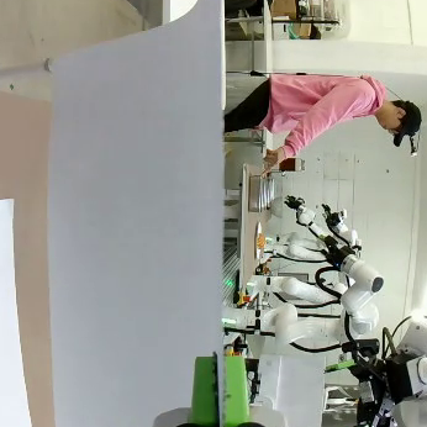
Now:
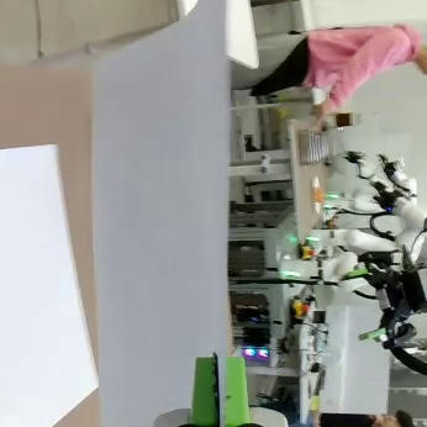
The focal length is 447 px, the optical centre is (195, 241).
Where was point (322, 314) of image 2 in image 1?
[254, 362]
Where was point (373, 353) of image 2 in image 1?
[304, 405]
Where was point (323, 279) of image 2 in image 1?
[260, 329]
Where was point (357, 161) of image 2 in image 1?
[297, 207]
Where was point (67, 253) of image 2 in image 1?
[17, 340]
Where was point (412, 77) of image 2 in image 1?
[361, 127]
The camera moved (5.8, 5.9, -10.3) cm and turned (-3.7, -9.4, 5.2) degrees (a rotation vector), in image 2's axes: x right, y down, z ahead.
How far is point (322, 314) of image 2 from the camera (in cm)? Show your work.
In image 1: (254, 362)
Lens distortion: too large to triangulate
Depth ≈ 264.6 cm
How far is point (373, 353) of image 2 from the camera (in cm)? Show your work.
In image 1: (304, 405)
Lens distortion: too large to triangulate
Depth ≈ 227.2 cm
